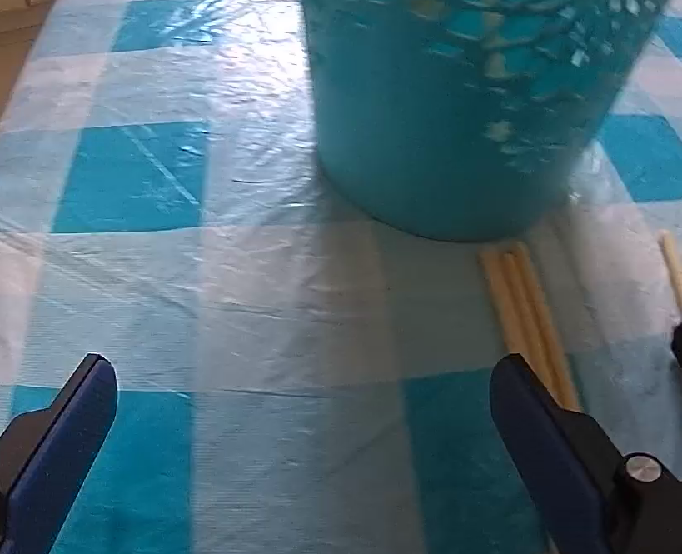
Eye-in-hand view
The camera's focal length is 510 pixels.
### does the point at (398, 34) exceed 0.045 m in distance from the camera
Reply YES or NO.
YES.

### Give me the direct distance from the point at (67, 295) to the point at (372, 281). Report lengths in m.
0.10 m.

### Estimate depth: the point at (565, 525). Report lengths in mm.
76 mm.

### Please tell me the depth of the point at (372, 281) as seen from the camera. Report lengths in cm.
16 cm.

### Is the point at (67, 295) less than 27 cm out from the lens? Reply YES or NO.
YES.

